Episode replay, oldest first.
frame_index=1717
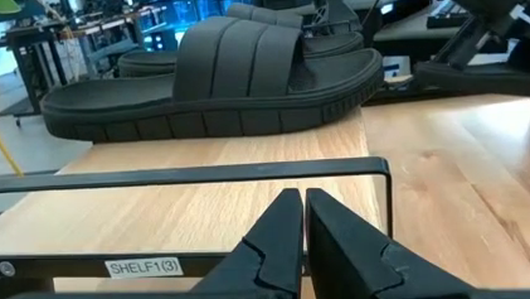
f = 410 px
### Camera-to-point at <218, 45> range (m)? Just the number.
0.271

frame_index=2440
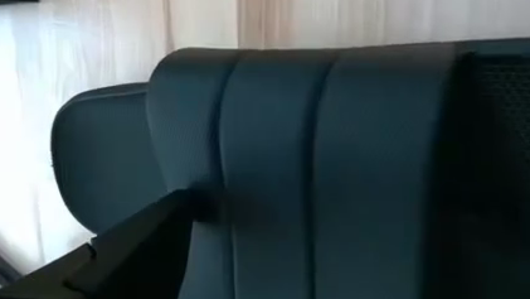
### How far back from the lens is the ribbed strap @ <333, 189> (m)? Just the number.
0.095

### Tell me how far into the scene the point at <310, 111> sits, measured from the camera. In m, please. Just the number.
0.093

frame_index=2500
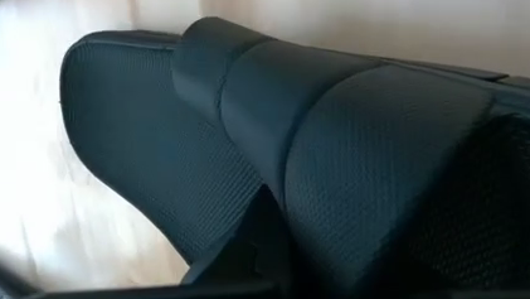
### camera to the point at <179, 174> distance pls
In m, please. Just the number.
0.149

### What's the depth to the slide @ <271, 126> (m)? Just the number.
0.093

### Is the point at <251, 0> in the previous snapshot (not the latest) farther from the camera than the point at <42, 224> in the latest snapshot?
no

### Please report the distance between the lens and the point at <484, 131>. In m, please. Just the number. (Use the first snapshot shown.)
0.574

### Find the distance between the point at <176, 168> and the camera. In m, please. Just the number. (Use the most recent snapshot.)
0.149

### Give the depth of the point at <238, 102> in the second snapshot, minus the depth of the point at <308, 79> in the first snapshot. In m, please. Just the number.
-0.187

